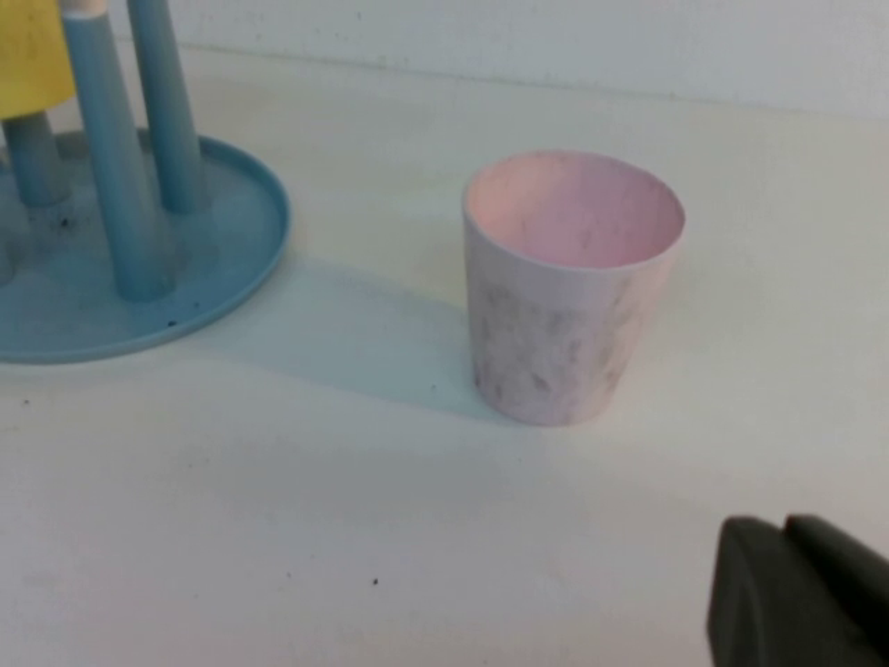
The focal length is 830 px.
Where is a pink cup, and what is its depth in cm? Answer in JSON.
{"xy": [572, 232], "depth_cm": 33.7}
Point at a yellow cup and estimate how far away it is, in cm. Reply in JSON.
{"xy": [35, 68], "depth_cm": 38.6}
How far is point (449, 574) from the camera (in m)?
0.288
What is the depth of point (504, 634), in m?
0.272
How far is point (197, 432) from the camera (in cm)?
33.2
